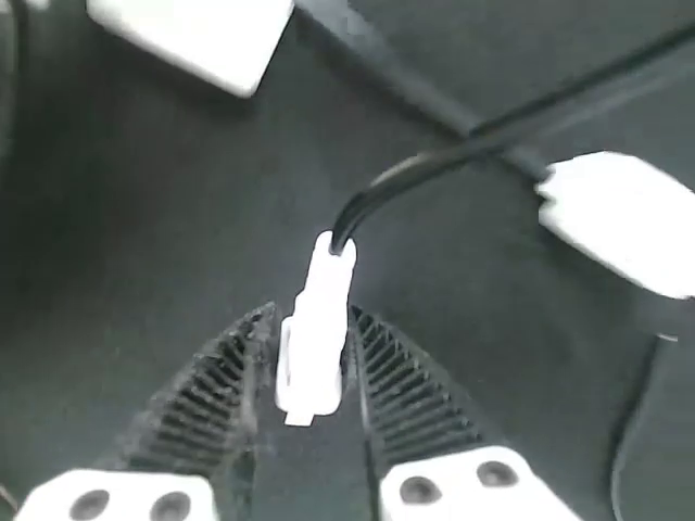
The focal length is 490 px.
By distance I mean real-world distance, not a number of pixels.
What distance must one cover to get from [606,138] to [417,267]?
7.6cm

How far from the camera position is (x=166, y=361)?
0.175 metres

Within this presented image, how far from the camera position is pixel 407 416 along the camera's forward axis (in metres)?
0.090

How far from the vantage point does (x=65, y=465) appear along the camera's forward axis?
0.183 m

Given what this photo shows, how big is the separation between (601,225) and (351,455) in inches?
4.80

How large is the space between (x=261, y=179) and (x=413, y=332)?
7.7 cm

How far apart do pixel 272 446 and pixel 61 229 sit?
10.7 cm

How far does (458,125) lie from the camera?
6.37 inches

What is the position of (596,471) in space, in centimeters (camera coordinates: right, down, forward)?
(10.4, 8.9, 20.1)

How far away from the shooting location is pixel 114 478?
7.4 cm

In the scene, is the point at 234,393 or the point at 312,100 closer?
the point at 234,393

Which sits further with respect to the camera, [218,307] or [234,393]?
[218,307]

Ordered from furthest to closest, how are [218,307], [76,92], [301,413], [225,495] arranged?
[218,307]
[76,92]
[301,413]
[225,495]

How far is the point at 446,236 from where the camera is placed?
17.1cm

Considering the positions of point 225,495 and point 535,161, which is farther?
point 535,161

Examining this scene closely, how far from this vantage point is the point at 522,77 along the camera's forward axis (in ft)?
0.523

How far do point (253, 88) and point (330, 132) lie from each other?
0.027 metres

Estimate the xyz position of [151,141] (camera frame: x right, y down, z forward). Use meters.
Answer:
(-0.060, -0.035, 0.156)

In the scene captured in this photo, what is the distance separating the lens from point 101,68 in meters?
0.149

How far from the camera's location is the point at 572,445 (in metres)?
0.197

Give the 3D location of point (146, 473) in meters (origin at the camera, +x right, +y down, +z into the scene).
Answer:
(-0.030, 0.034, 0.076)

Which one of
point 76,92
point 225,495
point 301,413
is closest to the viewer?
point 225,495

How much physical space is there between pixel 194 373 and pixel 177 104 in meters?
0.092
